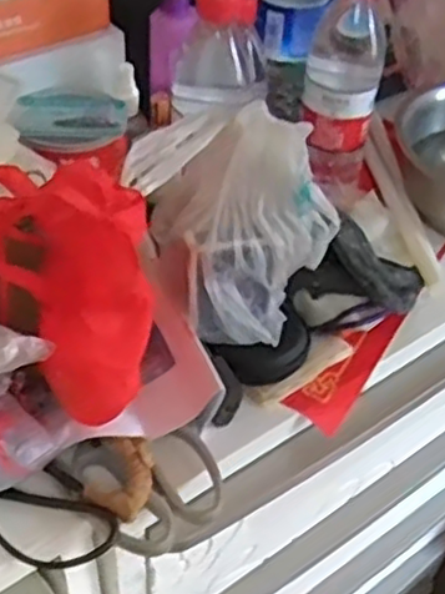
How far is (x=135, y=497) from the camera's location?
486 millimetres

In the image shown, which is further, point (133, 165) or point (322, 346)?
point (322, 346)

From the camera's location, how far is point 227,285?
531mm

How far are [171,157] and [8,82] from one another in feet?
0.434

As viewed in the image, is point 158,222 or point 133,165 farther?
point 158,222

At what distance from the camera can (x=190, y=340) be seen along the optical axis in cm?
54.3

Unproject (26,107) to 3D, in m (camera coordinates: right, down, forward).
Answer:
(-0.141, -0.135, 0.593)

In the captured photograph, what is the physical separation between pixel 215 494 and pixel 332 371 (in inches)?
6.01

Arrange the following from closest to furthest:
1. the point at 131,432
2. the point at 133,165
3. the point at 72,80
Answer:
the point at 133,165 < the point at 131,432 < the point at 72,80

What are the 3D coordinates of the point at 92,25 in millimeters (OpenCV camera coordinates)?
(-101, -210, 647)

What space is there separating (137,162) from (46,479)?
0.206 m

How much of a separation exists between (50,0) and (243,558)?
0.468 metres

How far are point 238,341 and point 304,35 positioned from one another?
0.936ft

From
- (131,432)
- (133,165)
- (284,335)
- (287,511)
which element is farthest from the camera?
(287,511)

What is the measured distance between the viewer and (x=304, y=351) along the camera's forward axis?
1.939 feet

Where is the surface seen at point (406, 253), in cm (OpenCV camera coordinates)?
(15.9, -3.7, 69.2)

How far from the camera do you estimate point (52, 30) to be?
62.7 cm

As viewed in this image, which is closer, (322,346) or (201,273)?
(201,273)

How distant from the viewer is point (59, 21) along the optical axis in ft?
2.059

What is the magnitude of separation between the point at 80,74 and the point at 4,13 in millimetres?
79

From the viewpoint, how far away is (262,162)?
504 mm

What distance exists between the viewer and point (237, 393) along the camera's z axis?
541mm

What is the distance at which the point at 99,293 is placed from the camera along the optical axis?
1.342 ft
